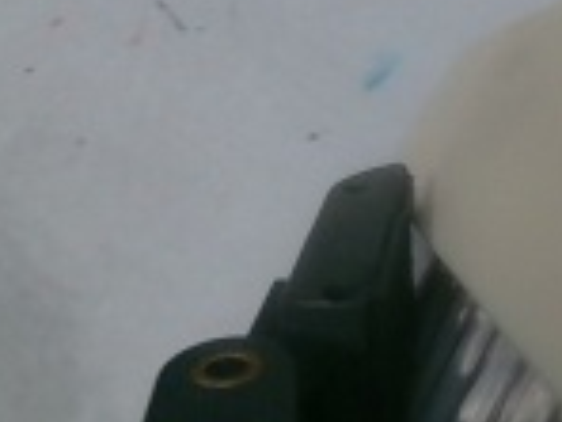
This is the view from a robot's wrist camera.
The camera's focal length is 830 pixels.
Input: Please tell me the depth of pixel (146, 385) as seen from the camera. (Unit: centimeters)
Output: It's 20.6 cm away.
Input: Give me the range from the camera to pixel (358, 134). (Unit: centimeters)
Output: Around 20.3 cm.
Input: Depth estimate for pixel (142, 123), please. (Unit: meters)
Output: It's 0.251 m away.
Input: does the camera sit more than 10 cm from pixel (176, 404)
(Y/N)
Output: N
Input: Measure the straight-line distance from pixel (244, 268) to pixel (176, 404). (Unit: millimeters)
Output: It comes to 137 mm.
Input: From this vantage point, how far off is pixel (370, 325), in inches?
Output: Estimated at 3.0 in.
